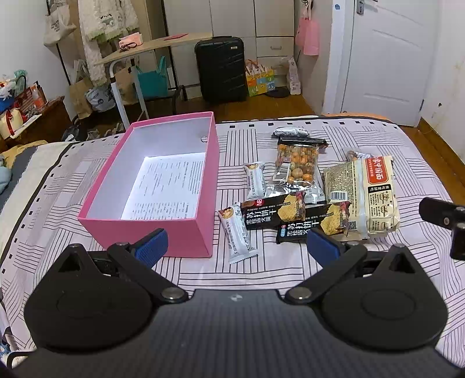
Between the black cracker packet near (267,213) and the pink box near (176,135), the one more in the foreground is the black cracker packet.
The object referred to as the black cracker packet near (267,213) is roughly 0.104m long.
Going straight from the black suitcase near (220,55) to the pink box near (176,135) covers 1.189m.
